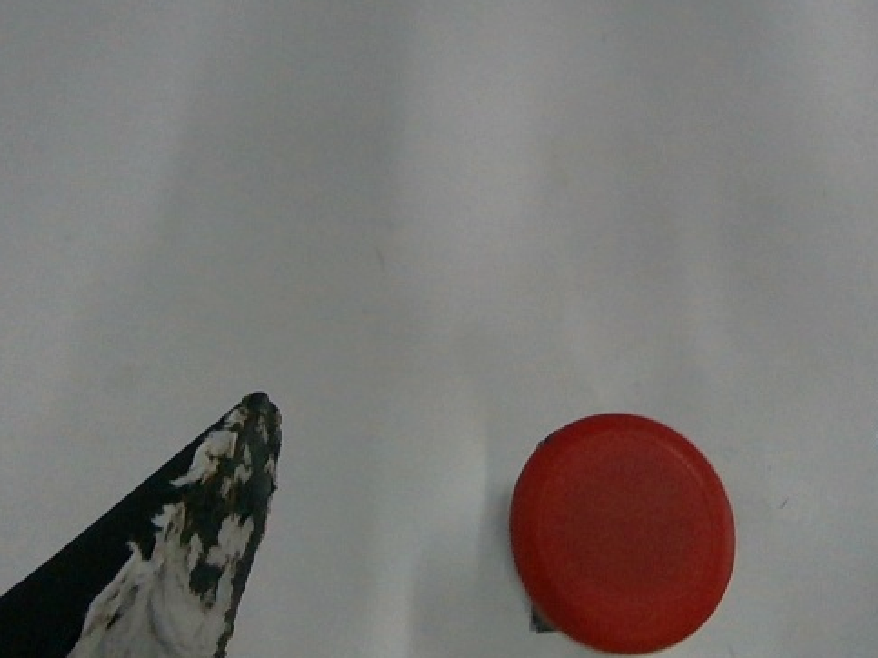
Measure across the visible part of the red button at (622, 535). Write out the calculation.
Actual size ~ 3.9 cm
Endpoints: (509, 535), (735, 535)
Size in pixels = 735 - 509 = 226 px
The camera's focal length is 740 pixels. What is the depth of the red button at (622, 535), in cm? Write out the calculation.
Depth = focal length * actual size / size in pixels = 740 * 3.9 / 226 = 12.8 cm
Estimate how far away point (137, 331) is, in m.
0.22
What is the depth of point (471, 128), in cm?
25.6
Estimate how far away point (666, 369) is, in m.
0.21
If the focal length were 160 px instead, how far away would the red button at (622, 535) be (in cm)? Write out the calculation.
Depth = focal length * actual size / size in pixels = 160 * 3.9 / 226 = 2.8 cm
